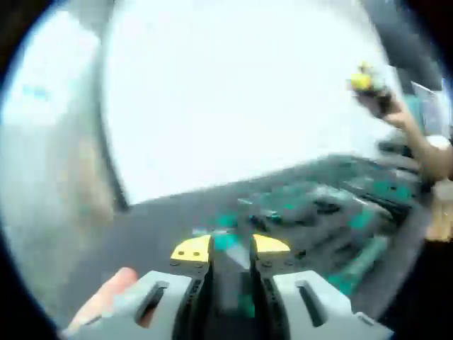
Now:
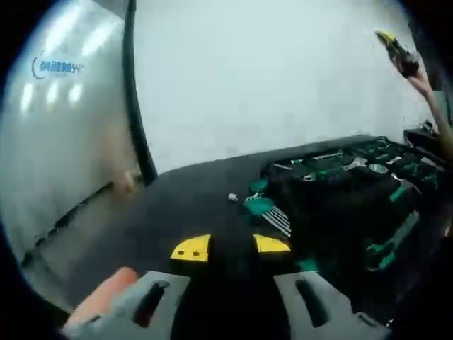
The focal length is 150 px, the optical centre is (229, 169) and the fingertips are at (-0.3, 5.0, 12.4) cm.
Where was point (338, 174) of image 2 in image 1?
[300, 207]
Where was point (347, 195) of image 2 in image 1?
[312, 227]
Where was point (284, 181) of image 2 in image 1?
[250, 216]
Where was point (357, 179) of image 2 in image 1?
[318, 211]
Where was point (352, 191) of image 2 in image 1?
[316, 224]
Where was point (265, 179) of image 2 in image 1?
[233, 211]
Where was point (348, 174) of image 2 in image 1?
[310, 206]
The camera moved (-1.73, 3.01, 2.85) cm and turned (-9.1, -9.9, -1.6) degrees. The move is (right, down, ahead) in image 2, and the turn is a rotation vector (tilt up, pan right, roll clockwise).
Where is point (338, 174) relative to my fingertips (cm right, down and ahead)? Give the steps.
In image 1: (300, 207)
Lens distortion: too large to triangulate
Estimated depth ≈ 24.0 cm
Right of the camera ≈ 21.6 cm
Down from the camera ≈ 0.9 cm
Offset = (right, down, depth) - fingertips = (21.6, 0.9, 24.0) - (-0.3, 5.0, 12.4) = (21.9, -4.1, 11.6) cm
Would the fingertips close on that exact spot? no
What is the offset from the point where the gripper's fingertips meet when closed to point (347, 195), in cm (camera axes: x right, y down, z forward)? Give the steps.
In image 1: (312, 227)
Lens distortion: too large to triangulate
Estimated depth ≈ 17.6 cm
Right of the camera ≈ 18.3 cm
Down from the camera ≈ 3.9 cm
Offset = (right, down, depth) - fingertips = (18.3, 3.9, 17.6) - (-0.3, 5.0, 12.4) = (18.6, -1.1, 5.2) cm
Would the fingertips close on that exact spot? no
